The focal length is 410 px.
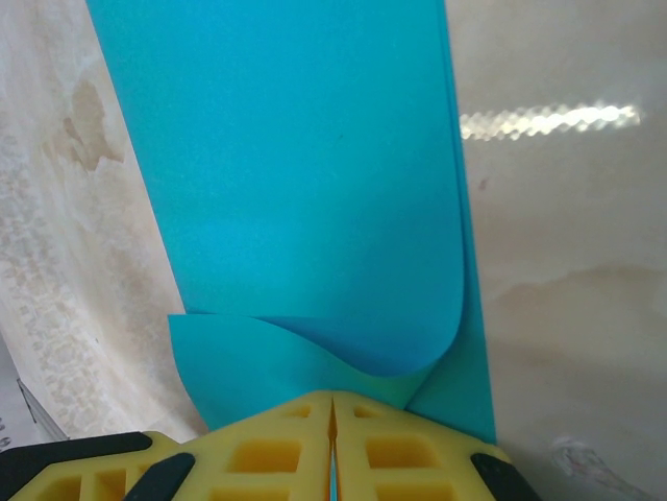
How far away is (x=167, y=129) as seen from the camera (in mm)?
104

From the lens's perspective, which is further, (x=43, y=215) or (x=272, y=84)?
(x=43, y=215)

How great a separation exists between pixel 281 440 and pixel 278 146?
0.176 feet

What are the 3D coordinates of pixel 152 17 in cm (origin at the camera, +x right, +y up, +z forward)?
(-4.2, 5.5, 9.3)

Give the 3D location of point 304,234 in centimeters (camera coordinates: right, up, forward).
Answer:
(-0.6, 0.4, 8.3)

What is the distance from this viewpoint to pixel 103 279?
0.579 feet

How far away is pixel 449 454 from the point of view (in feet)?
0.207

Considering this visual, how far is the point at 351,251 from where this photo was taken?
0.248ft

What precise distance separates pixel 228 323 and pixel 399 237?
6.4 centimetres

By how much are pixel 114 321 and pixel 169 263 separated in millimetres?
81

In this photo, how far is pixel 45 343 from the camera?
329 mm

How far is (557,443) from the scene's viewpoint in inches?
2.37

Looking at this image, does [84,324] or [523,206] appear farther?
[84,324]

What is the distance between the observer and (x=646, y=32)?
4.0 cm

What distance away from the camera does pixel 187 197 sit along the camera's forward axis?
108 millimetres

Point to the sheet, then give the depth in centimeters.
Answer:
(301,167), 7.7 centimeters

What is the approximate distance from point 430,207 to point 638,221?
1.02 inches

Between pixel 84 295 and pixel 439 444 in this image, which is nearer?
pixel 439 444
